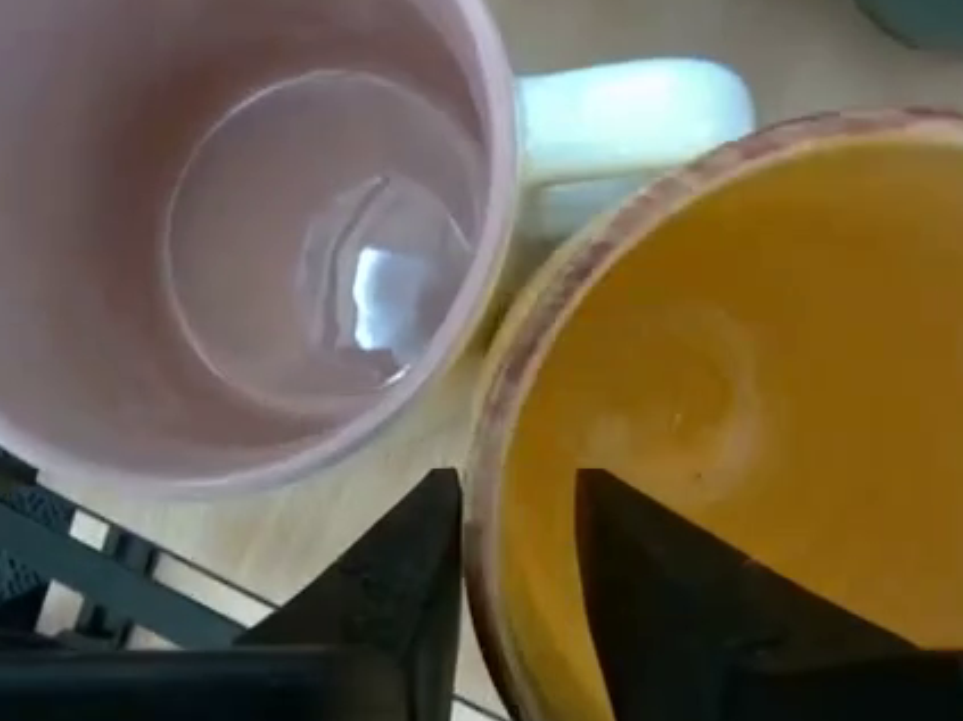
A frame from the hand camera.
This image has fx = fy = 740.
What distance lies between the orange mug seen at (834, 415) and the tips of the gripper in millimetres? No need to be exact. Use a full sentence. The orange mug seen at (834, 415) sits 75 millimetres from the gripper's fingertips.
